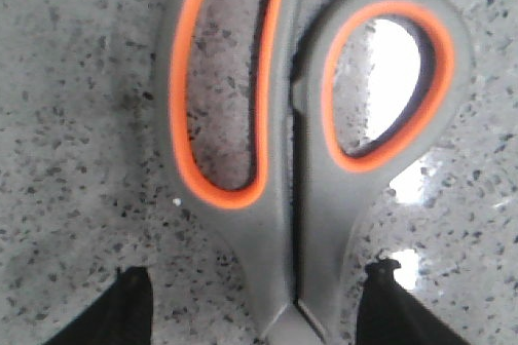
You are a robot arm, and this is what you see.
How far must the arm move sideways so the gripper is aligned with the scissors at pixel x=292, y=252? Right: 0.4 in
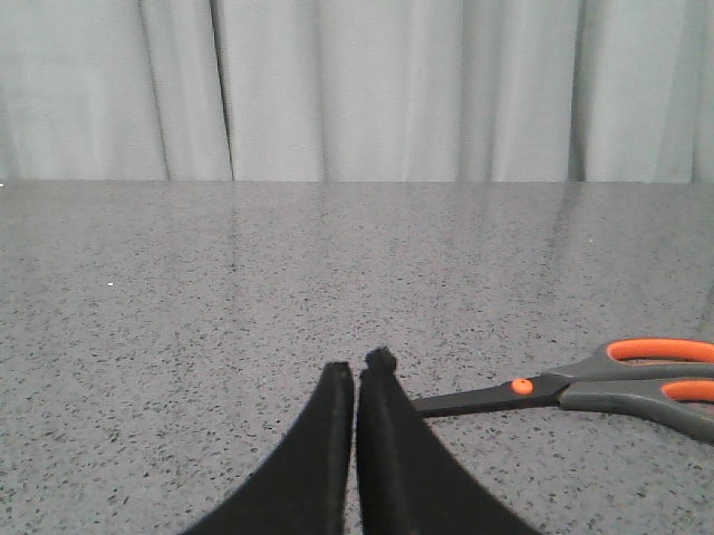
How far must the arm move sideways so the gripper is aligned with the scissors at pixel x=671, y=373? Right: 6.4 in
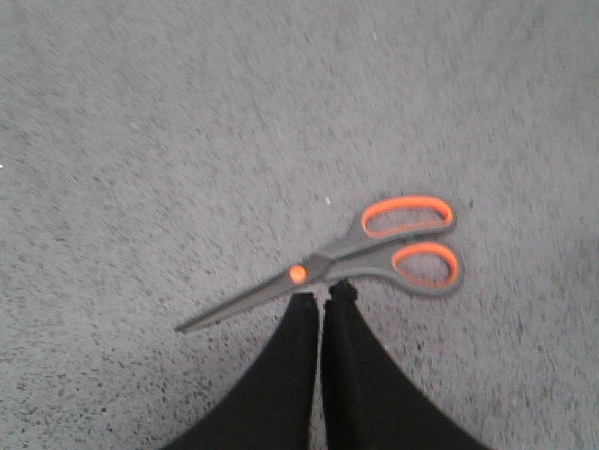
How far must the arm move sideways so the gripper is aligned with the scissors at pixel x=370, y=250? Right: 1.4 in
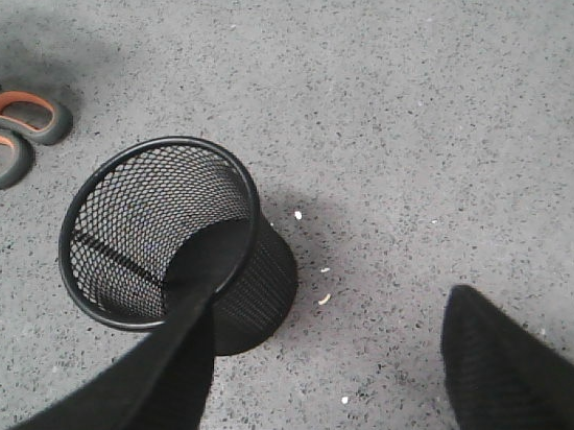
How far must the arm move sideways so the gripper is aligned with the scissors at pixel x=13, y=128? Left: 9.0 in
